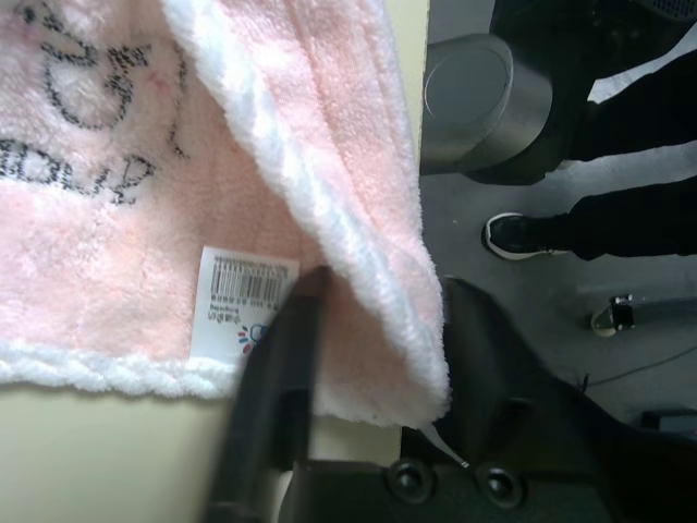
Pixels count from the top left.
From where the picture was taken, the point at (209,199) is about 139 millimeters away.
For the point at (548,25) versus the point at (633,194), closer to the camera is the point at (548,25).
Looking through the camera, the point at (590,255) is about 897 millimeters away.
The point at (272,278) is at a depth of 140 millimeters.
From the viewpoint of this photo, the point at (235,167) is 137 millimeters away.
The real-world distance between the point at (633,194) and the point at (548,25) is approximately 627 millimeters.
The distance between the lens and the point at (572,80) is 292 millimeters.
